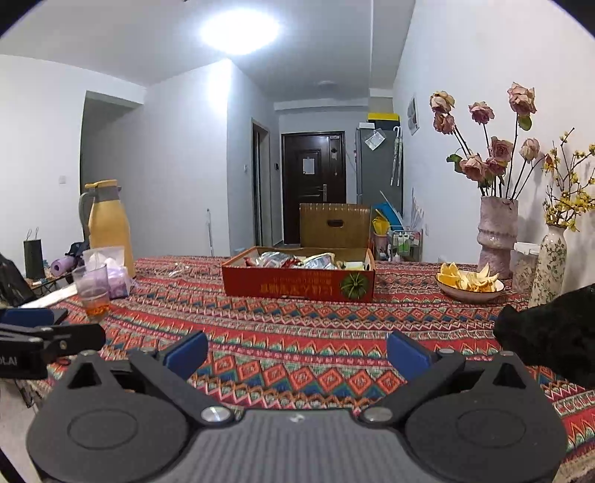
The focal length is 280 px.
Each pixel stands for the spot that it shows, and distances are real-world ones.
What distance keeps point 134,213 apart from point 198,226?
1.104 m

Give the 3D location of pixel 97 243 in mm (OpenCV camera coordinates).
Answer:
(-583, -72, 645)

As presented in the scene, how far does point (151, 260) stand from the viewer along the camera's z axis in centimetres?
97.7

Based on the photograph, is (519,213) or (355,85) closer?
(519,213)

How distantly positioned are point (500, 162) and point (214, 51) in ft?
10.509

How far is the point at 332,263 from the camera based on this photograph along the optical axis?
649 mm

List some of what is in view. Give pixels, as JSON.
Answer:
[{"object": "snack packets", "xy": [319, 262]}]

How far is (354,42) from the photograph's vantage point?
226.0 centimetres

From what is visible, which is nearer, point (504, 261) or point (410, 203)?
point (504, 261)

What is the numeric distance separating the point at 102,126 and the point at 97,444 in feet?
15.883

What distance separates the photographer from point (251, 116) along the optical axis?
137.13 inches

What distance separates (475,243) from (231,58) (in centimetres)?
328.6

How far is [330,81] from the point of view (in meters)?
3.414

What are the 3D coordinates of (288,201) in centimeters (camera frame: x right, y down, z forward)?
(-19.5, -125.1, 506.2)

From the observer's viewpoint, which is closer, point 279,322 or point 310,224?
point 279,322

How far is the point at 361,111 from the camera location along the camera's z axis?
14.129 feet

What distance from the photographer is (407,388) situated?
0.065 meters

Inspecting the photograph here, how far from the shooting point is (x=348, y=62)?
2.768 meters
